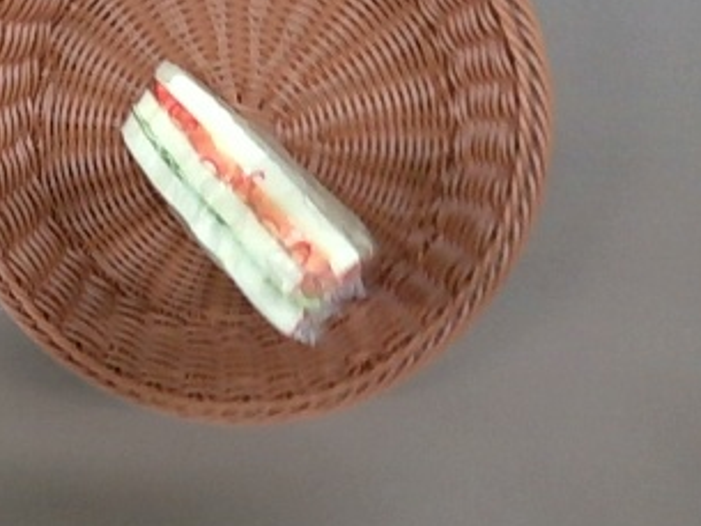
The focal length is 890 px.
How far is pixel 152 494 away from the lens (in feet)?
1.760

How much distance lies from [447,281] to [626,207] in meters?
0.119

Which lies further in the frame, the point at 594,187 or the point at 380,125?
the point at 594,187

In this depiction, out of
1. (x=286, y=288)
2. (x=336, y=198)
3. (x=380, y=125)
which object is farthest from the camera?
(x=380, y=125)

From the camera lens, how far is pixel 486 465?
55.8cm

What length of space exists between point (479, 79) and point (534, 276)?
12.8cm

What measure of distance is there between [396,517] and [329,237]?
0.252m

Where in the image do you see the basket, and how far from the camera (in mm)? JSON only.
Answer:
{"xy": [49, 3], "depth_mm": 423}

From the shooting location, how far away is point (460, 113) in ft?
1.552

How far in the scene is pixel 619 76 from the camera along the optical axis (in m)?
0.499

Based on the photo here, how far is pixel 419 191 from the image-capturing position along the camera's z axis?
486 mm

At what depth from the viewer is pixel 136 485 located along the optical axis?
0.533 metres

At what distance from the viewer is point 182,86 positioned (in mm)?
423

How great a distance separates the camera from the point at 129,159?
0.458 m

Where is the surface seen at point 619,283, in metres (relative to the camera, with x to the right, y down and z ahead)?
(0.149, 0.012, 0.534)

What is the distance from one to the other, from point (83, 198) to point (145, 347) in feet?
0.286

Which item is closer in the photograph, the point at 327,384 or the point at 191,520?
the point at 327,384

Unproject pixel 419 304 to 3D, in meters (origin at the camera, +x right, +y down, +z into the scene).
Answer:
(0.034, 0.022, 0.477)
